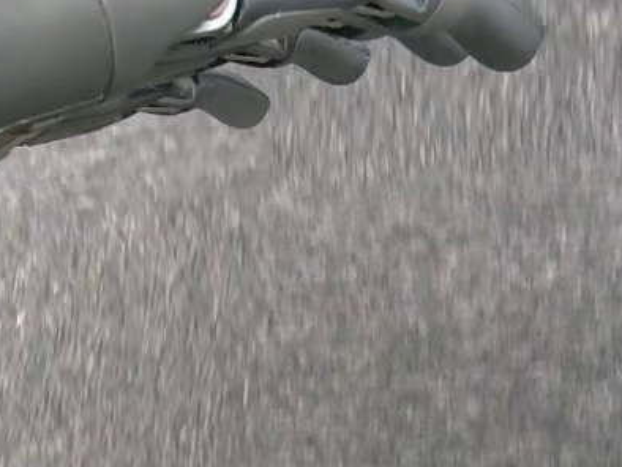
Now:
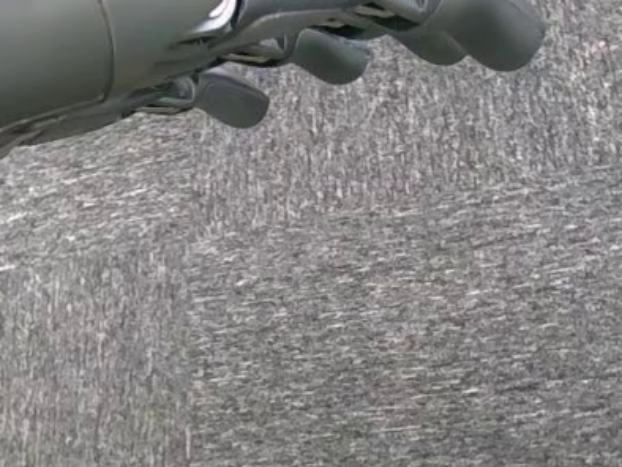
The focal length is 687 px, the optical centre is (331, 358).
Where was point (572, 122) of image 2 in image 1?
out of view
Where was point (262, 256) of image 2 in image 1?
[337, 213]
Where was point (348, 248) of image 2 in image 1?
[425, 212]
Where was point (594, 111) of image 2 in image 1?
out of view
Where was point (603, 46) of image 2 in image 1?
out of view
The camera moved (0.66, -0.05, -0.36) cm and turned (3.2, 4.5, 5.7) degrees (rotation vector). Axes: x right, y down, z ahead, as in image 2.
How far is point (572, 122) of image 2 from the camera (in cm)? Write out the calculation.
Same point in image 1: out of view, so can't triangulate
Depth by eye: about 46.5 cm
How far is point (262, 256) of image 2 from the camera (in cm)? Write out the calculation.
Same point in image 1: (337, 213)
Lens distortion: small
Without the rotation = (337, 213) rotated by (-3.2, -4.5, -5.7) degrees = (271, 255)
Disparity in x = 271 - 262 = 9 px, too small to triangulate
Depth by eye: about 52.6 cm
